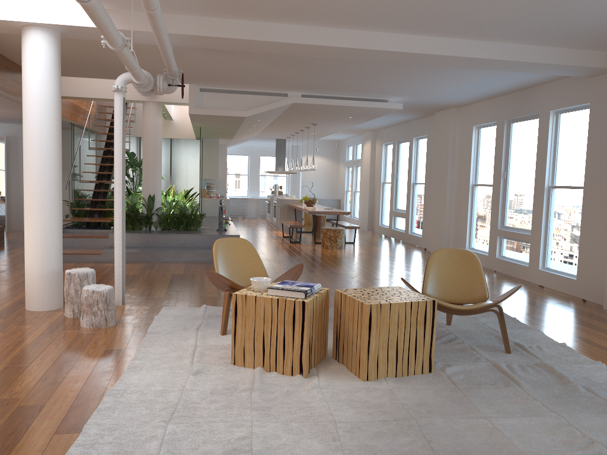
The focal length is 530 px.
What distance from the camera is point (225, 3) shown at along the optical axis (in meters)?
4.52

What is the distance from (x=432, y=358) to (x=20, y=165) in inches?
433

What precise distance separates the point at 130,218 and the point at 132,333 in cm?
501

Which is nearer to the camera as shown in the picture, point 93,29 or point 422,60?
point 93,29

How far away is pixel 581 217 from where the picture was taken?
20.8 ft

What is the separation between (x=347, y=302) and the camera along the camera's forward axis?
366 centimetres

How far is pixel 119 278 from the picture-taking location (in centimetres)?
523

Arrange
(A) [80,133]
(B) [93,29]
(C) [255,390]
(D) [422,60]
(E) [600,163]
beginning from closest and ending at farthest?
(C) [255,390] < (B) [93,29] < (D) [422,60] < (E) [600,163] < (A) [80,133]

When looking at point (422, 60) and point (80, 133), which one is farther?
point (80, 133)

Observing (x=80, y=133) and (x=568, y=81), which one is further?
(x=80, y=133)

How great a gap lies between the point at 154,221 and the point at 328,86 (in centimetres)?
373

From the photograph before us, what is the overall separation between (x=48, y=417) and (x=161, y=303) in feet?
8.58

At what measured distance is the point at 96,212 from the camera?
31.6 ft

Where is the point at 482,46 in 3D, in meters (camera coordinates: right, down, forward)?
(1.84, -1.87, 5.42)

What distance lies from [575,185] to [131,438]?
20.0ft

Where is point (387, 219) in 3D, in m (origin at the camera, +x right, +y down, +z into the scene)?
(2.15, -0.20, 13.37)

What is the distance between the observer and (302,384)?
11.0 ft

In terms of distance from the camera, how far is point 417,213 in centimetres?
1149

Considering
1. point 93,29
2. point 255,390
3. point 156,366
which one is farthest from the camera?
point 93,29

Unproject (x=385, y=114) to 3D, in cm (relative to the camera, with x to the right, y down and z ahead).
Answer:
(145, -201, 933)

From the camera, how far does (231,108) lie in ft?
27.0

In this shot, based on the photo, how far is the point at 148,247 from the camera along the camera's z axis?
8529 mm

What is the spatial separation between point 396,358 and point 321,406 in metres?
0.74
